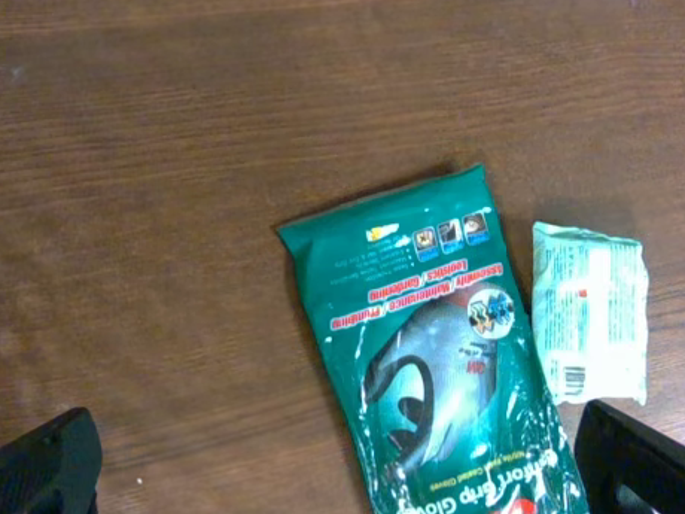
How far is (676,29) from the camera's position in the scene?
1.229 ft

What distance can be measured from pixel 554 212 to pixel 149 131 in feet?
0.910

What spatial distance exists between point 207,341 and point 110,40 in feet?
0.646

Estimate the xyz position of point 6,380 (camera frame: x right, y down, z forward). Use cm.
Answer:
(-19.3, 7.1, 27.4)

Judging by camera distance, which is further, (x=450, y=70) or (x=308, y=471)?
(x=450, y=70)

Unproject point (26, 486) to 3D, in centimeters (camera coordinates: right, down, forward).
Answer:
(-4.9, 3.5, 7.3)

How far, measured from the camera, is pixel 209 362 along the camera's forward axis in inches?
11.60

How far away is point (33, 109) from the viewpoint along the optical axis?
11.35 inches

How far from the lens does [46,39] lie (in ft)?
0.963

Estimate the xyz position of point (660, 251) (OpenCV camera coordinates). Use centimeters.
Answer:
(23.5, -0.4, 35.5)

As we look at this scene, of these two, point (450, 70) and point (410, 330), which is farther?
point (450, 70)

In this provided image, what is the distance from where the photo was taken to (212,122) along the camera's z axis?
1.004 ft

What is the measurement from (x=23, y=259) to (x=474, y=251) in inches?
10.76

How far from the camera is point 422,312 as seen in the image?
30.1 cm

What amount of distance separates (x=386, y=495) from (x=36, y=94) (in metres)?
0.323

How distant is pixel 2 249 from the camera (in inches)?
11.00

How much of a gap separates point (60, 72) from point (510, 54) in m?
0.299

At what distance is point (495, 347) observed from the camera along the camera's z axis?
1.008 feet

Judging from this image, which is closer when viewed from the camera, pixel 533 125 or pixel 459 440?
pixel 459 440

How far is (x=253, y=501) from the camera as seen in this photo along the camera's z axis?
293 mm

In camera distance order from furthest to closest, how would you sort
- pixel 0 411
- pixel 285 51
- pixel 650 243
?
pixel 650 243
pixel 285 51
pixel 0 411

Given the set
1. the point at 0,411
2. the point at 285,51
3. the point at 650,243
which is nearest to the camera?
the point at 0,411

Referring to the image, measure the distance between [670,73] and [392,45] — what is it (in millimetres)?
222
